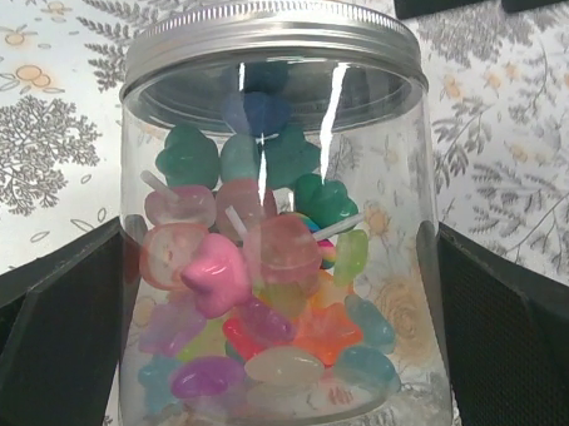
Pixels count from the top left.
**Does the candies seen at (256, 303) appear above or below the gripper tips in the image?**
The candies seen at (256, 303) appears below the gripper tips in the image.

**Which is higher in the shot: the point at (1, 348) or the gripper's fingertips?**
The gripper's fingertips are higher in the shot.

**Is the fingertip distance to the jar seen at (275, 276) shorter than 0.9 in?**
No

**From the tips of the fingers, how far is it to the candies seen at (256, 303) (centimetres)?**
The gap is 5.1 cm.

